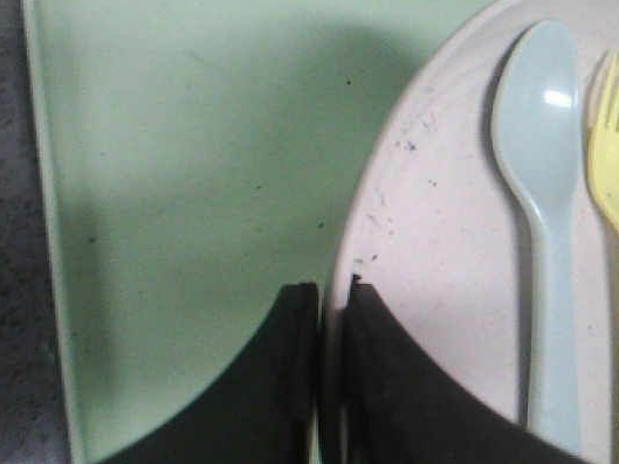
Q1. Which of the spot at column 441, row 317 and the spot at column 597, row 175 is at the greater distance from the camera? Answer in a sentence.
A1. The spot at column 597, row 175 lies farther out.

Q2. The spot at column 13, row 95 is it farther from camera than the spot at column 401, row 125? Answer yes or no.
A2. yes

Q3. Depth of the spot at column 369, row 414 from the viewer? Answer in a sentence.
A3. That's 74 millimeters.

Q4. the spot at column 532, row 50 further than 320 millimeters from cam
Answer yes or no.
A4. no

